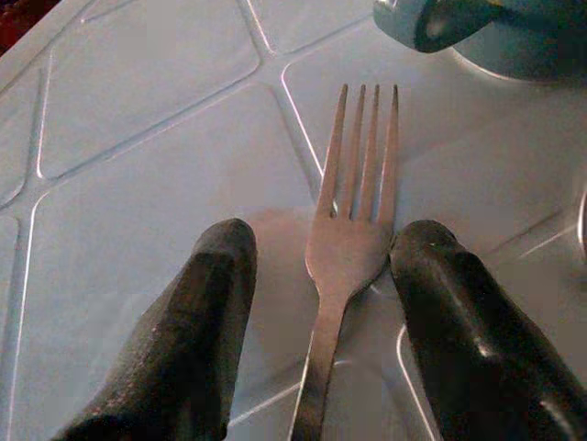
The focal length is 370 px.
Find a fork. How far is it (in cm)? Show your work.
Pixel: (347, 248)
Endpoints: (305, 254), (381, 271)
Span in the image = sqrt((381 - 305)**2 + (271 - 254)**2) = 78 px
True span ~ 2.1 cm
Distance = focal length * true span / span in the image = 370 * 2.1 / 78 = 10.0 cm
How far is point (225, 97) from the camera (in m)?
0.143
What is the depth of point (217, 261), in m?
0.080
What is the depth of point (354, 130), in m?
0.121
